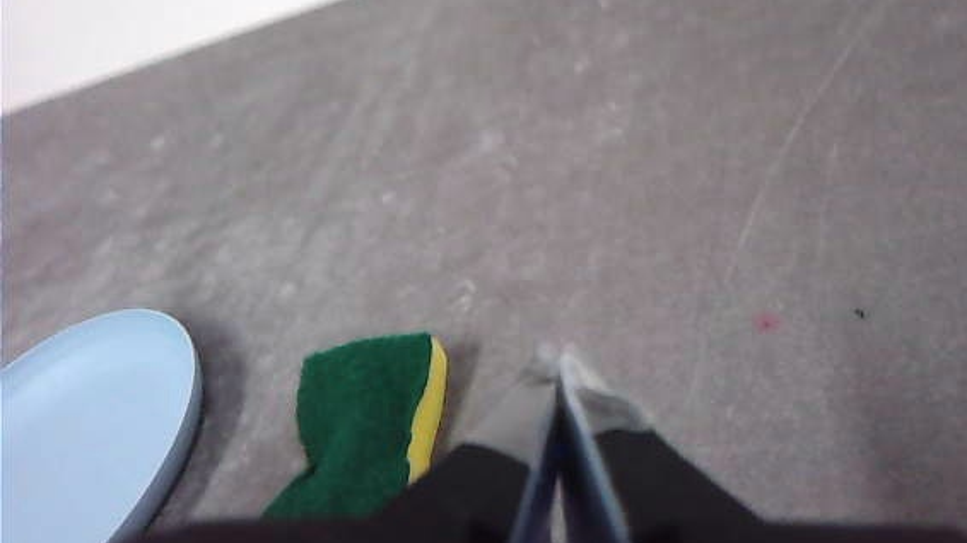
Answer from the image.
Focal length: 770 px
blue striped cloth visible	No
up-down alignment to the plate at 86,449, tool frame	Down by 19.3 centimetres
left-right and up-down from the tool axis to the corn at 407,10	Not in frame
